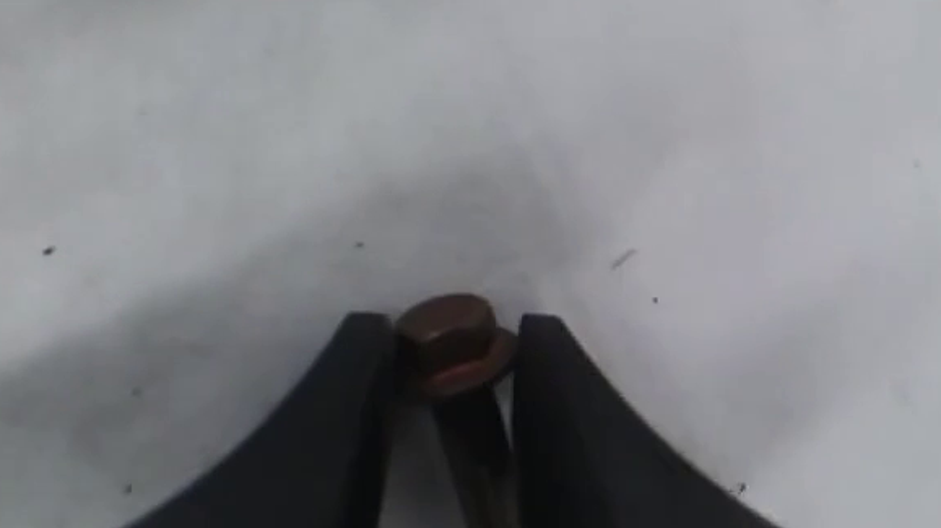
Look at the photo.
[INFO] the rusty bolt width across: 16 mm
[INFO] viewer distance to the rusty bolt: 111 mm
